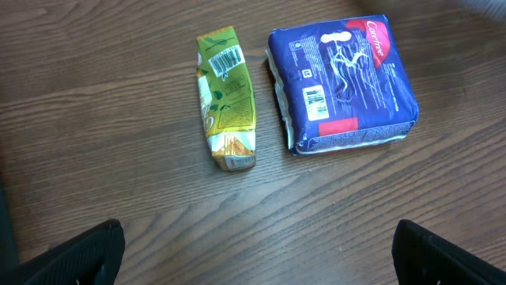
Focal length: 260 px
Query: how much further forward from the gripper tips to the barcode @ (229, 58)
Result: The approach depth from the fingertips to the barcode @ (229, 58) is about 18.3 cm.
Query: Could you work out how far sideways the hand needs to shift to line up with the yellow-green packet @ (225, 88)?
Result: The lateral offset of the yellow-green packet @ (225, 88) from the gripper fingertips is 2.7 cm to the left.
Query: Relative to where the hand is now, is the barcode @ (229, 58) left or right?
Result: With respect to the fingers, the barcode @ (229, 58) is located on the left.
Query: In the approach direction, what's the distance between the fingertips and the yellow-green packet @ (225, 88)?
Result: In the pointing direction, the distance still to close between the jaws and the yellow-green packet @ (225, 88) is 17.7 cm.
